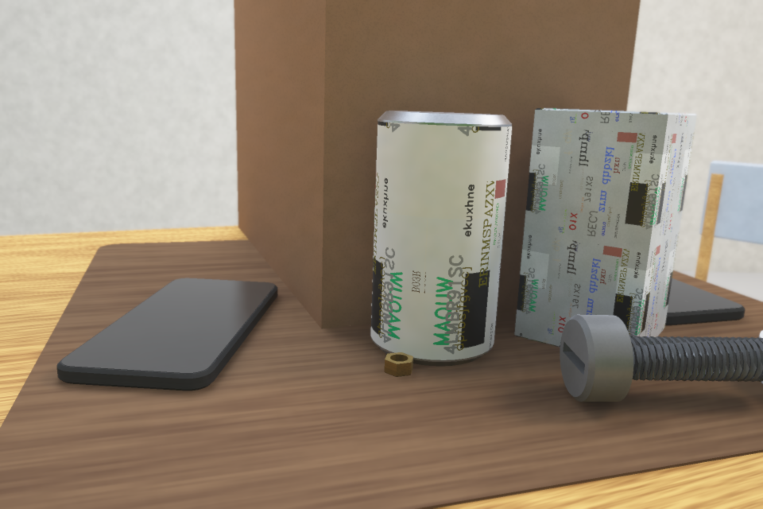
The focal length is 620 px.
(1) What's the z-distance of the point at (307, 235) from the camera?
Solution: 371 millimetres
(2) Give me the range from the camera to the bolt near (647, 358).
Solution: 269 millimetres
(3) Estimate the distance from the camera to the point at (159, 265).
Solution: 473 millimetres
